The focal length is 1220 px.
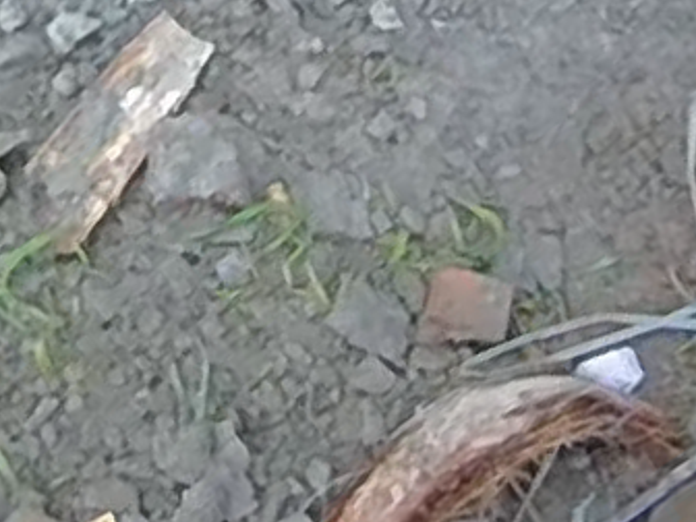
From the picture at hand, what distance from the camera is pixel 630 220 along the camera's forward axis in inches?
31.29

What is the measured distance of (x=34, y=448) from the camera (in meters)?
0.67

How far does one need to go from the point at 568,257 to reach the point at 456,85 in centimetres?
14.4

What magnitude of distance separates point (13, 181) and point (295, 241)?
185 millimetres

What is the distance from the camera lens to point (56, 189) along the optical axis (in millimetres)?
757

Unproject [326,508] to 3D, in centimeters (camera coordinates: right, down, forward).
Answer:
(-1.2, 13.3, 65.6)

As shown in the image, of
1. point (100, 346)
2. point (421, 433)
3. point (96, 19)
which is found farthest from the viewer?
point (96, 19)

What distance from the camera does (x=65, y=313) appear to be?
0.72 metres

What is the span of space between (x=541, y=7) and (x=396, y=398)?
30.1cm

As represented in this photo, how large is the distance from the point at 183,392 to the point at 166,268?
0.280 feet

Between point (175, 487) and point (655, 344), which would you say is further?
point (655, 344)

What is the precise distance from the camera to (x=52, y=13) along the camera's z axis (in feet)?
2.67

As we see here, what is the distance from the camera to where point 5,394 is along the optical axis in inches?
27.25

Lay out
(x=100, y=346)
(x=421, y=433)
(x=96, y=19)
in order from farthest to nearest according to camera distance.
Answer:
(x=96, y=19), (x=100, y=346), (x=421, y=433)

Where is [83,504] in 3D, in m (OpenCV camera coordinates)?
(-0.145, 0.134, 0.657)

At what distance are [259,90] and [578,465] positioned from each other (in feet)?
1.03

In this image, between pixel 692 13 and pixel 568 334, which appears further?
pixel 692 13

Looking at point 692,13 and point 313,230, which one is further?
point 692,13

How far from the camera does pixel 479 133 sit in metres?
0.81

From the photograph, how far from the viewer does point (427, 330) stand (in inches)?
28.53

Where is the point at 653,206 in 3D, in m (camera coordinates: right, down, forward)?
(0.195, -0.035, 0.802)

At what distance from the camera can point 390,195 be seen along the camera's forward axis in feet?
2.52

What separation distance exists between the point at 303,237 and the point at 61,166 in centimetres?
15.9
